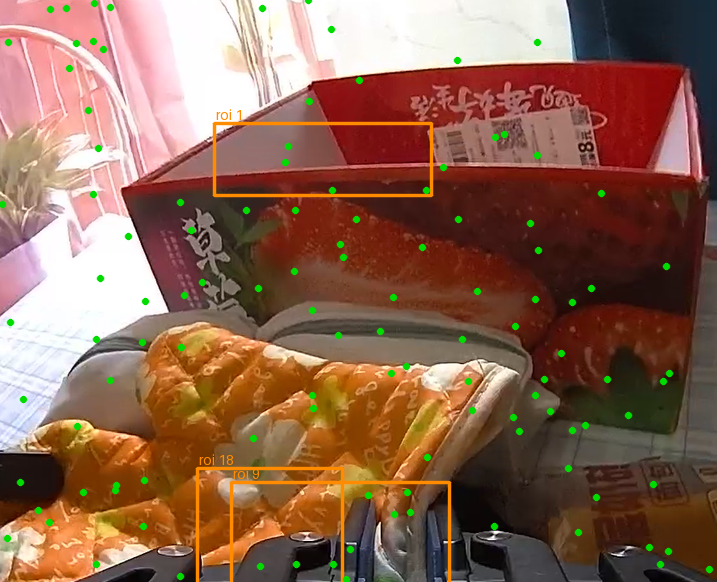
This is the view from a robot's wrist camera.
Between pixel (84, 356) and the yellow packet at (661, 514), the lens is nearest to the yellow packet at (661, 514).
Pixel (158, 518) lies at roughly 18.4 cm from the camera.
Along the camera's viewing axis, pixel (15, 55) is 56.7 cm out.
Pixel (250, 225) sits 30.1 cm from the camera.
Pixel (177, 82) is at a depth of 79.5 cm.
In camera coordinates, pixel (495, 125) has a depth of 43.8 cm.
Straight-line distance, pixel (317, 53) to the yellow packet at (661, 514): 105.1 cm.
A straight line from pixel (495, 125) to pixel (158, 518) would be 36.7 cm long.
